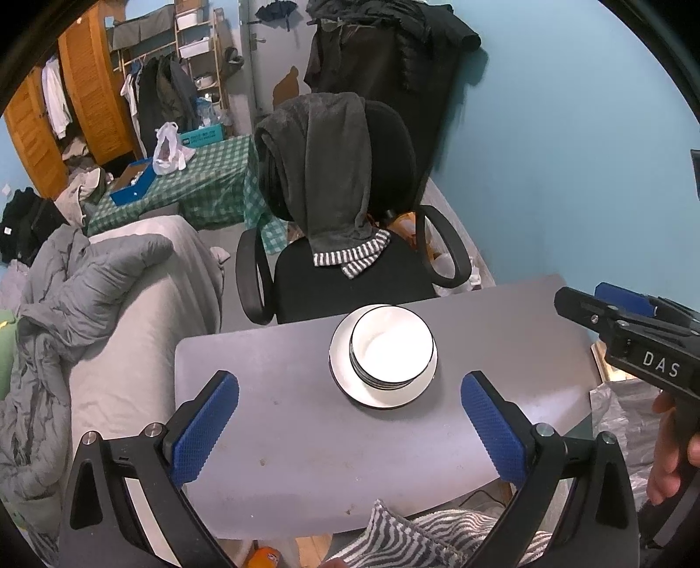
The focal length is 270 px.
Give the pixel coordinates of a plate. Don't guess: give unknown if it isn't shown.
(385, 400)

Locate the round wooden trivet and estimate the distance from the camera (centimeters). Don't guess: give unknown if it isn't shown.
unknown

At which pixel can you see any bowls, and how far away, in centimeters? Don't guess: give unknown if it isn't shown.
(393, 346), 35 centimetres

